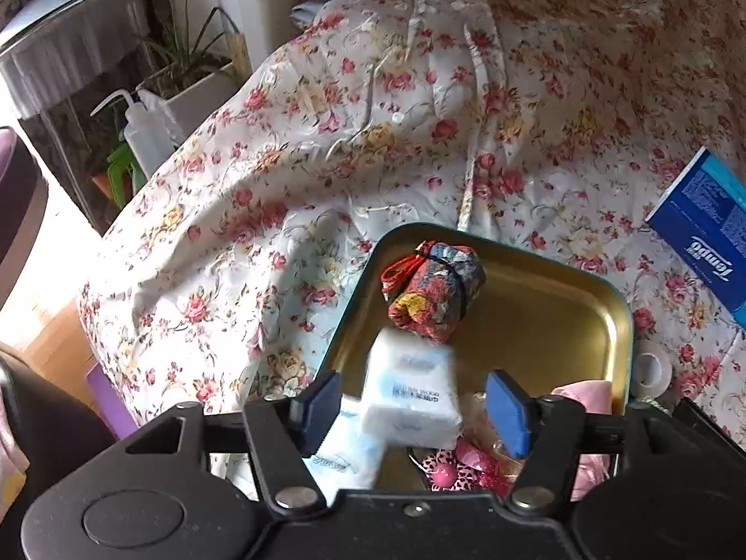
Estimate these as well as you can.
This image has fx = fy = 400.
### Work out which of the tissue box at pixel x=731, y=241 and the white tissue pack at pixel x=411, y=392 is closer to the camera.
The white tissue pack.

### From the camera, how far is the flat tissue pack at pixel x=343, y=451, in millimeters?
221 millimetres.

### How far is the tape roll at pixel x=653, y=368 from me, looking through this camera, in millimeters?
269 millimetres.

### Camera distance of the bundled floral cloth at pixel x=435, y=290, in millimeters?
248 millimetres.

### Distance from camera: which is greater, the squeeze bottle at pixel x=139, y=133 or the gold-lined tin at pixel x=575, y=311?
The squeeze bottle.

